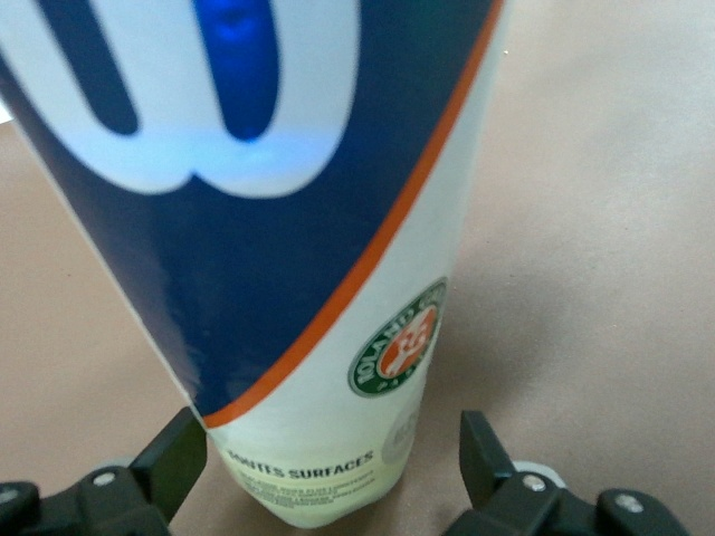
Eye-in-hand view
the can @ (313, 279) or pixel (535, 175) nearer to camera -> can @ (313, 279)
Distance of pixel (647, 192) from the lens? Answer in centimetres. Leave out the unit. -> 30.8
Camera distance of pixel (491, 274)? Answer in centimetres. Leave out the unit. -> 25.4
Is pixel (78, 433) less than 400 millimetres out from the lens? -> Yep
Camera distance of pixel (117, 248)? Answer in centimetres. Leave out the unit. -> 7.3
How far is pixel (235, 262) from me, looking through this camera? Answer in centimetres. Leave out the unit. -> 7.0
